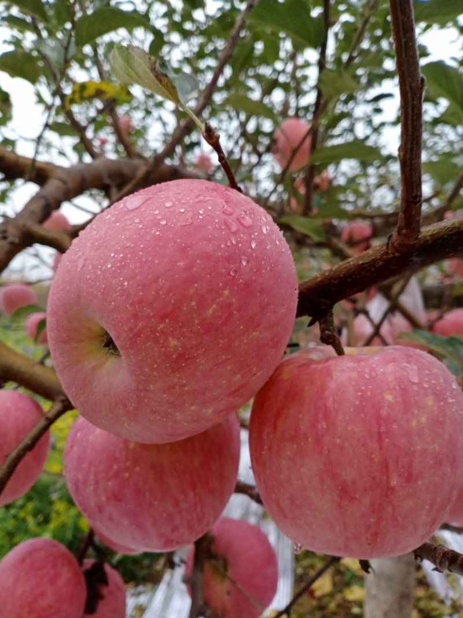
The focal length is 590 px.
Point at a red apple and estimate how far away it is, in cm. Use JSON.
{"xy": [171, 310], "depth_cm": 17.0}
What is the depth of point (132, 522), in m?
0.226
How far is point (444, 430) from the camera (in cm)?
18.9
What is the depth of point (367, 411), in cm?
18.8
